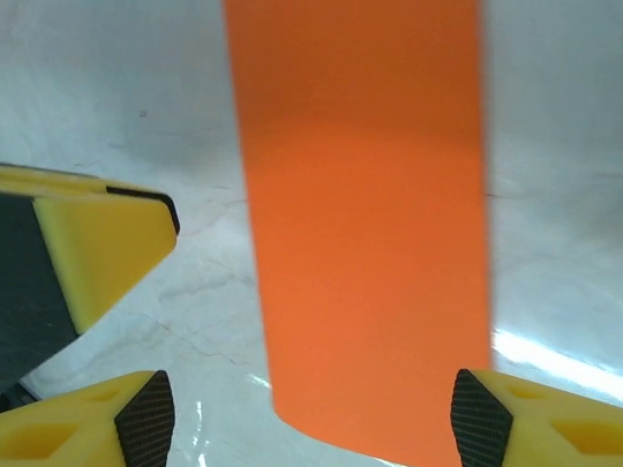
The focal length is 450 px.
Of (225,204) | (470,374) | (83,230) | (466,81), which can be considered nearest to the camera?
(470,374)

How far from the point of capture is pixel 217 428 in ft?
0.82

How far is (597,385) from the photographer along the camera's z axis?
0.432 ft

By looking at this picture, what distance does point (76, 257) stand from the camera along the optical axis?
0.356 ft

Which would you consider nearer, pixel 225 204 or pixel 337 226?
pixel 337 226

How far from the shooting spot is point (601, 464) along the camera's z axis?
0.06 metres

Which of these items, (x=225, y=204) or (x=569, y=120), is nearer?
(x=569, y=120)

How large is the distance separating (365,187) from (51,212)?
3.84 inches

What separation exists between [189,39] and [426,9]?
0.345ft

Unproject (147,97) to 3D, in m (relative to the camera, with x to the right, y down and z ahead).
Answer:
(-0.080, -0.066, 0.216)

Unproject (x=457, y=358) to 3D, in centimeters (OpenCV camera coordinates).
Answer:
(4.9, 4.2, 15.5)

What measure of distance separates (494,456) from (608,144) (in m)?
0.09

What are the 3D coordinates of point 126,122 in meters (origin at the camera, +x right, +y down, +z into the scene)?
(-0.095, -0.057, 0.230)

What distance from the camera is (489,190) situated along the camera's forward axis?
135 mm

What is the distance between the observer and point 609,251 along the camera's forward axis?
0.398 ft

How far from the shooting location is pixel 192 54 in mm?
192

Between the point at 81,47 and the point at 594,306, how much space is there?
26.1cm

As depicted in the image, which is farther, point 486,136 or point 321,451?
point 321,451

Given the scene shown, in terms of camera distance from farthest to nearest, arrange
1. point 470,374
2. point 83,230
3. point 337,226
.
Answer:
1. point 337,226
2. point 83,230
3. point 470,374

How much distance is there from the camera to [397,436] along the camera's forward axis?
0.585 ft

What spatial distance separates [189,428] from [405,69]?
230 mm

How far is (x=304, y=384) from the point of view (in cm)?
20.1

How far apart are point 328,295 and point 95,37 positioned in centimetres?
17.9
